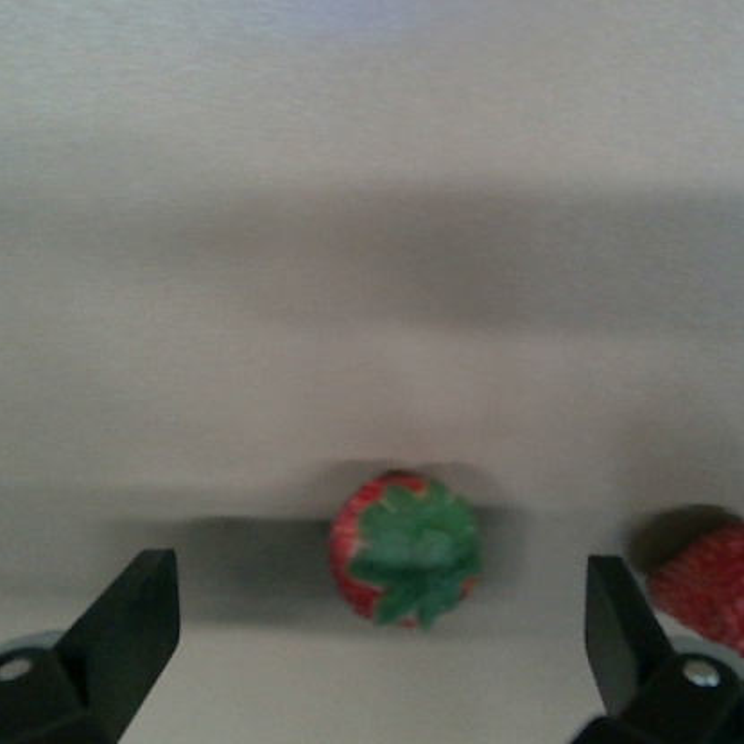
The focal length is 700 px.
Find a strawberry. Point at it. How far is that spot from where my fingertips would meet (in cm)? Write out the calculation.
Where the fingertips would meet: at (389, 569), depth ≈ 16.4 cm
Strawberry: at (743, 587), depth ≈ 14.8 cm
Forward = object depth − fingertip depth = 14.8 − 16.4 = -1.6 cm
Right of the fingertips ≈ 7.7 cm
Down from the fingertips ≈ -0.1 cm
Total distance = √(forward² + right² + down²) = √((-1.6)² + 7.7² + (-0.1)²) = 7.9 cm
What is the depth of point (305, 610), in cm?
16.8
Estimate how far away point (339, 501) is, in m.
0.160
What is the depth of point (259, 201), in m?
0.139
